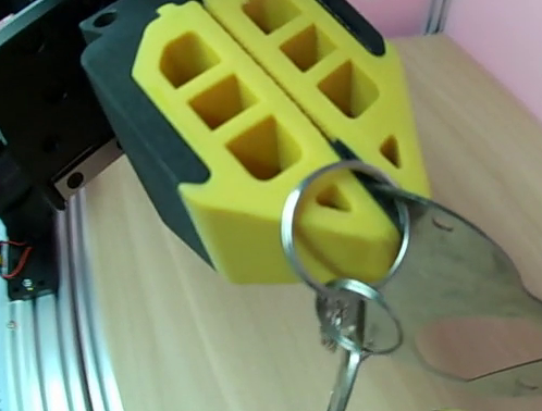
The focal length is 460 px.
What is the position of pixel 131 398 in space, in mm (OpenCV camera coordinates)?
(-134, 176, 380)

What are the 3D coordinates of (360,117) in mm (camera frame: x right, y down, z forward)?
(16, -16, 82)

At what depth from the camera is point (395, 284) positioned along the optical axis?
0.077 m

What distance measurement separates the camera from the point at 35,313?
1.429 ft

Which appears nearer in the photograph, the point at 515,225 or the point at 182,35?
the point at 182,35

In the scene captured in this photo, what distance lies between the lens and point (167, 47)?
8.1 centimetres

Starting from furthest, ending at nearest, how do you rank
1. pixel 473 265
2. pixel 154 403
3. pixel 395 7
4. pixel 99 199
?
pixel 395 7 > pixel 99 199 > pixel 154 403 > pixel 473 265

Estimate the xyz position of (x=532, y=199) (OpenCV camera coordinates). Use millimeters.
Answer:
(350, -8, 543)

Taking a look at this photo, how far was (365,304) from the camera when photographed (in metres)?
0.080

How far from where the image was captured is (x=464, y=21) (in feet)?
2.626

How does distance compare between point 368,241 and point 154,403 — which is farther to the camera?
point 154,403

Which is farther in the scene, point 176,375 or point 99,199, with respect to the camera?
point 99,199

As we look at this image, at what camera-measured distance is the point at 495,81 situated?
735 mm

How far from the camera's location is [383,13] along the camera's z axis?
0.857 m

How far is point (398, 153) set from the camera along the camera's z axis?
8.0cm

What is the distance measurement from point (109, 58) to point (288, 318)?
1.268 feet

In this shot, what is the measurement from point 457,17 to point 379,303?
91.3 centimetres

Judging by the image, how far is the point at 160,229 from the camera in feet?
1.667

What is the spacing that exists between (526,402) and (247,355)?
279 mm

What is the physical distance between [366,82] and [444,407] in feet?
1.253

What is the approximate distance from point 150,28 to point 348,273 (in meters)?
0.060

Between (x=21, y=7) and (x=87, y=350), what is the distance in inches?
14.40

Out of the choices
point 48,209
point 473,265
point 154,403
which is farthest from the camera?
point 48,209
